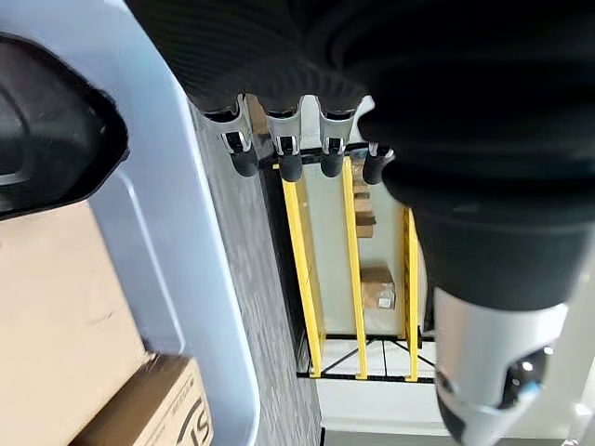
depth to the point at (x=490, y=259)	5.5cm
depth of the point at (x=494, y=295)	5.8cm
the point at (x=123, y=410) range from camera	25.4cm
the point at (x=469, y=242) depth value	5.6cm
the point at (x=96, y=402) distance from viewpoint	23.2cm
the point at (x=438, y=260) distance to camera	6.4cm
measured distance the point at (x=494, y=295) to the point at (x=217, y=29)	8.1cm
the point at (x=217, y=29) depth (from camera)	6.4cm
